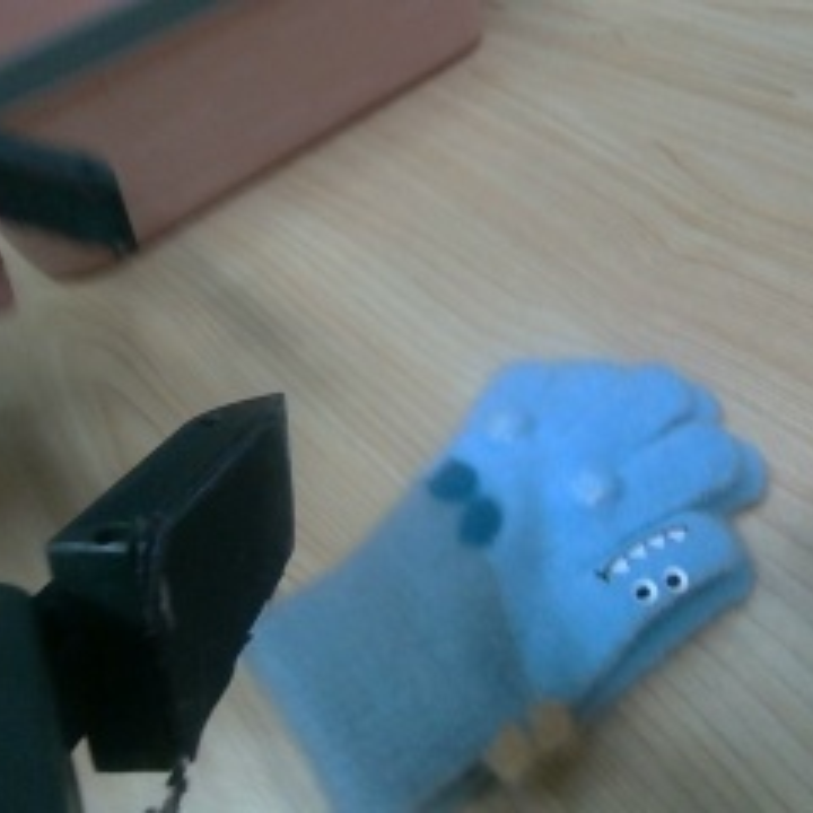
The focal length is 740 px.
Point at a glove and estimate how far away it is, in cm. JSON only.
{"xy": [547, 564], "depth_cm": 17.3}
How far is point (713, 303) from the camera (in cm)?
24.2
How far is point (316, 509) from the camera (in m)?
0.22
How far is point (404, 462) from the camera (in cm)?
22.4
